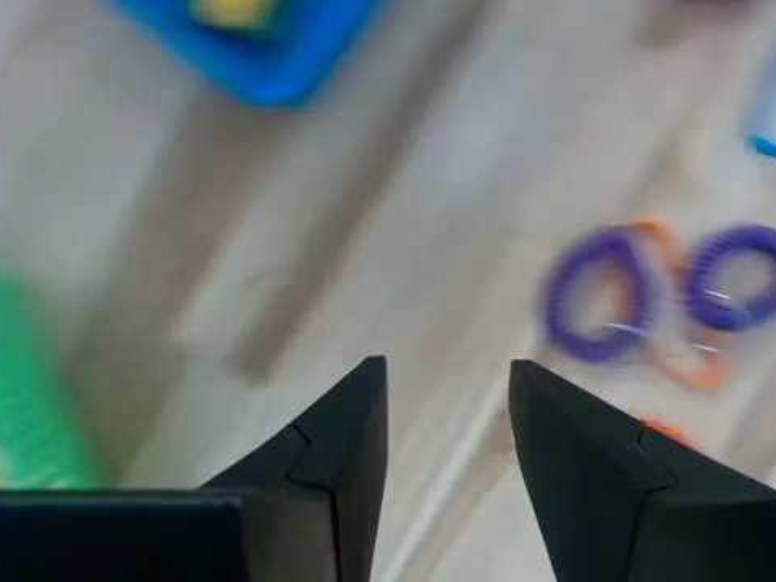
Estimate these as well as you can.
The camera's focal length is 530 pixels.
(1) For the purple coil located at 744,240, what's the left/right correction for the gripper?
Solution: right: 13.2 cm
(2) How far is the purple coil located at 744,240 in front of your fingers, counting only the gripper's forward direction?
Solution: about 11.3 cm
